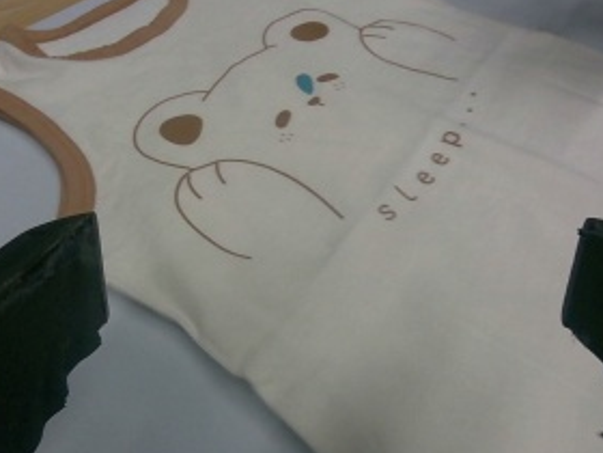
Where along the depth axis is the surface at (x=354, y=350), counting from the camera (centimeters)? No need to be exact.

16 cm.

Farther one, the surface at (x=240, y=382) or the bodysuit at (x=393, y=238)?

The bodysuit at (x=393, y=238).

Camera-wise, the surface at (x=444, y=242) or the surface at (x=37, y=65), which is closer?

The surface at (x=444, y=242).

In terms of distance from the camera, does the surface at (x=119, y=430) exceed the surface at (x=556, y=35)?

No.

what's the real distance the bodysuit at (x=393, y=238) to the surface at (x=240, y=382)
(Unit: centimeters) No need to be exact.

8 cm.

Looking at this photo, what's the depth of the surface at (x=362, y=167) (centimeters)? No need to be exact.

22 cm.

